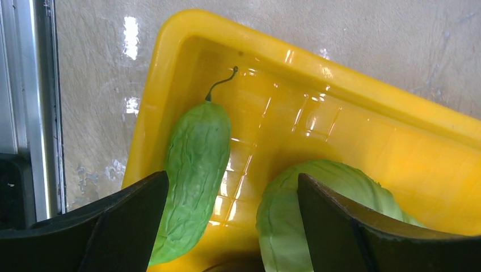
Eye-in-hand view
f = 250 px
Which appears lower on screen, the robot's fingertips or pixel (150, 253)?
Pixel (150, 253) is lower in the image.

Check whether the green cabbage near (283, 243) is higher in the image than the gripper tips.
No.

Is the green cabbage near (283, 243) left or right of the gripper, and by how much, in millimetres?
32 mm to the right or so.

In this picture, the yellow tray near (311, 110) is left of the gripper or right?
right

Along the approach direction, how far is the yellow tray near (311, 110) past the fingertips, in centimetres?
I'd say 6.6 cm.

